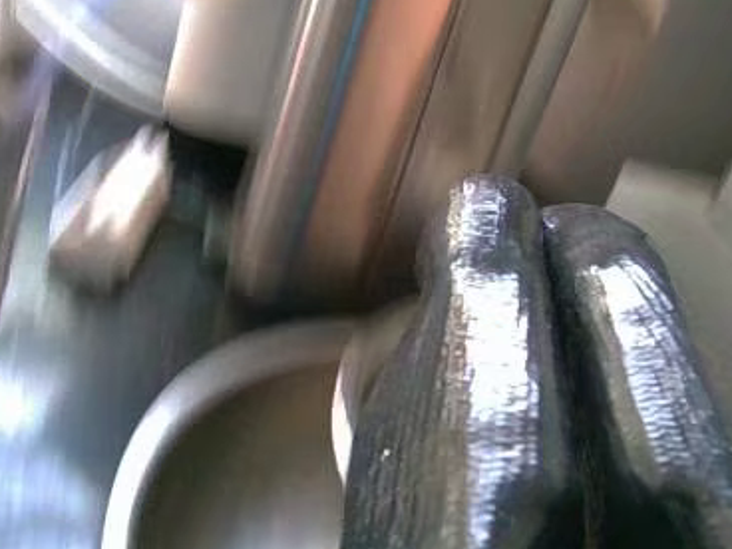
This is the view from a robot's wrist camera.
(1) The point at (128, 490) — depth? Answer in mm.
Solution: It's roughly 203 mm from the lens.
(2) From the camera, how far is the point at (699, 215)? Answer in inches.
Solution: 20.3 in, roughly.
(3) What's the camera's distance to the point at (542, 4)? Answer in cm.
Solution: Around 30.6 cm.
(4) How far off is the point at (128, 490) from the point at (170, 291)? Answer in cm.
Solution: I get 14.4 cm.
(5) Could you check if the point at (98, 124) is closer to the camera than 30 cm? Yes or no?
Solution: no
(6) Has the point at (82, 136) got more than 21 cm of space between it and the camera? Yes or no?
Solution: yes
